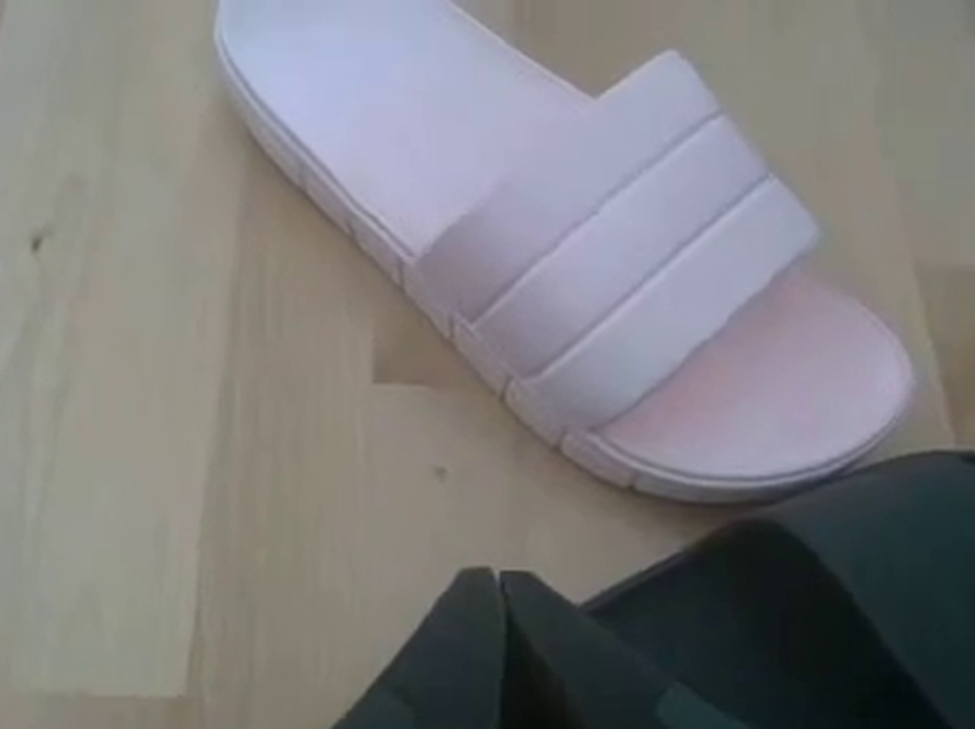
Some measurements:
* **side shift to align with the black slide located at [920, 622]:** right: 9.6 cm
